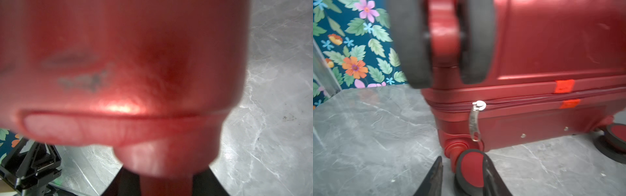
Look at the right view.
- fingers to the caster wheel at pixel (472, 169) forward along the tool axis (cm): 3
- range to the luggage at pixel (550, 42) from gripper tips (cm): 15
- in-plane offset from the gripper axis to the caster wheel at pixel (472, 169) (cm): right 1; down 6
